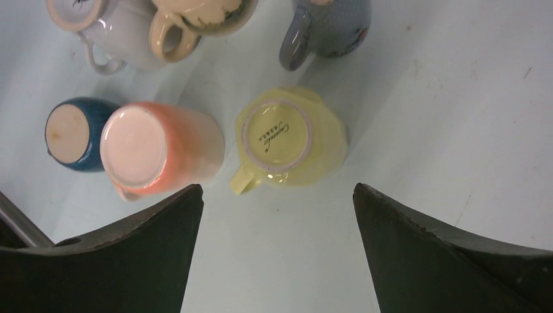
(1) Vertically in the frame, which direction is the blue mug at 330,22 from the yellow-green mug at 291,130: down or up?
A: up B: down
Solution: A
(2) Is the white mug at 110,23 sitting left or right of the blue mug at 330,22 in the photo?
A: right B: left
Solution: B
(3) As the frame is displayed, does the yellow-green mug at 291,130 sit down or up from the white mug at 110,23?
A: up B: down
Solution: B
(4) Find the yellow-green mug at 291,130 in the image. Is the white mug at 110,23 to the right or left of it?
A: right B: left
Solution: B
